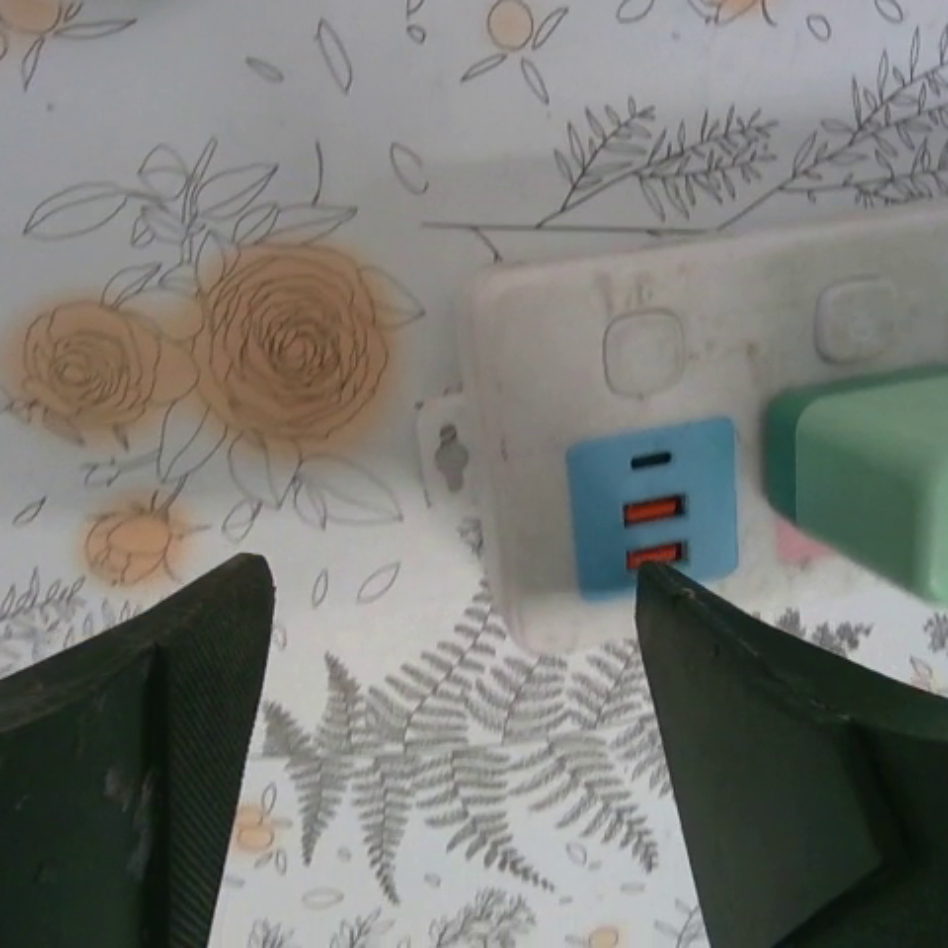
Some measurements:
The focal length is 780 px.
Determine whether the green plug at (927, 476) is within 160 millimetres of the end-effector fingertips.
Yes.
